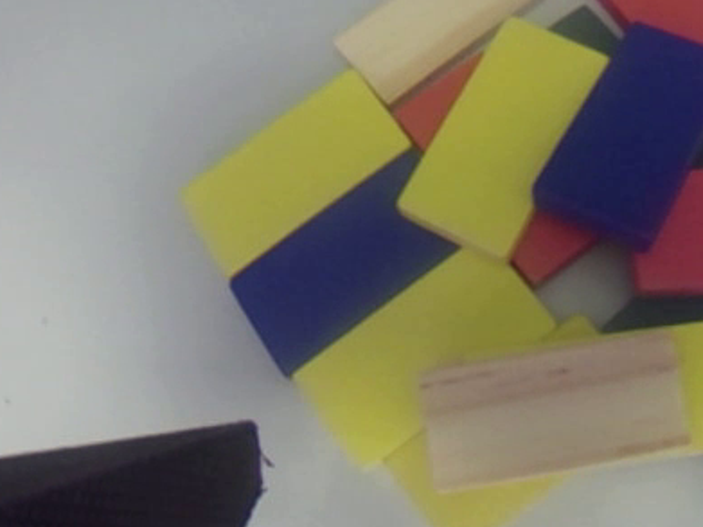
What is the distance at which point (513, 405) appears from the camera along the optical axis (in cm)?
12.3

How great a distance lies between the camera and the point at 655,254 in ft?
0.420

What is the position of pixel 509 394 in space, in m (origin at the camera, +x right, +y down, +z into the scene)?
(0.024, 0.020, 0.124)

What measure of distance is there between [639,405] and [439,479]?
0.107ft

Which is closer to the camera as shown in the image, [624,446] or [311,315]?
[624,446]

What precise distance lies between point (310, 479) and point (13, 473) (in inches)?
3.08

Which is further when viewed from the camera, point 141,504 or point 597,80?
point 597,80

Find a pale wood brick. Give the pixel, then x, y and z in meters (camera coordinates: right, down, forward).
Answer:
(558, 407), at (0.031, 0.022, 0.121)

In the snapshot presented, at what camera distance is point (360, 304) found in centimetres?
14.4

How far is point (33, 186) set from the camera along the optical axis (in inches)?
6.86

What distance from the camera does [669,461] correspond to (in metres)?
0.129

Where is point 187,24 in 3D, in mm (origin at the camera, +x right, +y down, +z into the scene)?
(-38, -52, 176)

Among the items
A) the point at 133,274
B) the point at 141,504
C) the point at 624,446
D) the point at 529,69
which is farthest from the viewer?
the point at 133,274

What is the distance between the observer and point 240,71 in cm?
16.9

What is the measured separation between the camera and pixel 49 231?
17.0 centimetres

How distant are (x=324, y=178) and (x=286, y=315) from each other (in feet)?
0.085

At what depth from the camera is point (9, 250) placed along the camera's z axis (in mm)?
171

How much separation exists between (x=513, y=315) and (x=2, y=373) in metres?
0.107
